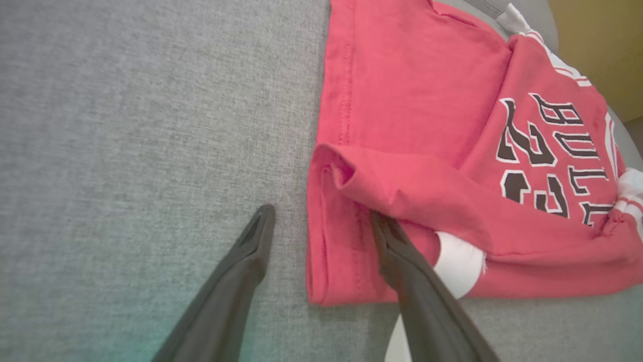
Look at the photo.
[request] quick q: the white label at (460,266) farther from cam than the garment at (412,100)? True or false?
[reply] False
